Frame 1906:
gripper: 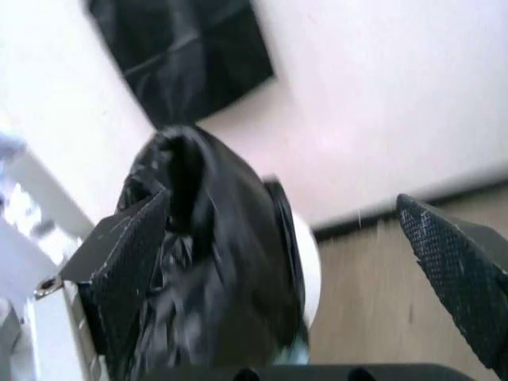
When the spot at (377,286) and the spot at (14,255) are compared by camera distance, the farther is the spot at (14,255).
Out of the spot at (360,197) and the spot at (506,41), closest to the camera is the spot at (506,41).
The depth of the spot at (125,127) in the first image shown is 63 cm.
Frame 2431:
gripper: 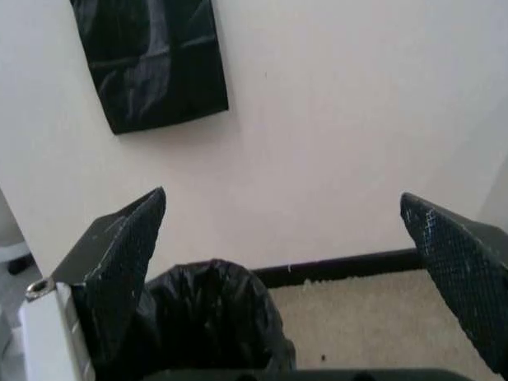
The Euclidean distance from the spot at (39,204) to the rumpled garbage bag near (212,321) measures 66 cm.
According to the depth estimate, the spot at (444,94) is 56 cm from the camera.
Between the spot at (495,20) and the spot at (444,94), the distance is 12 cm.
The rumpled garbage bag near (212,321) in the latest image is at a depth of 42 cm.
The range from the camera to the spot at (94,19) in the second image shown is 55 cm.
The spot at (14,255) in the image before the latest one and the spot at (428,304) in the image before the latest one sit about 152 cm from each other.
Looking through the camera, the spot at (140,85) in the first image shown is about 54 cm away.
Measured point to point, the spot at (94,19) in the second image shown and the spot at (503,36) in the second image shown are 81 cm apart.
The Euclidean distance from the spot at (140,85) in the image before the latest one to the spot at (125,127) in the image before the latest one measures 12 cm.
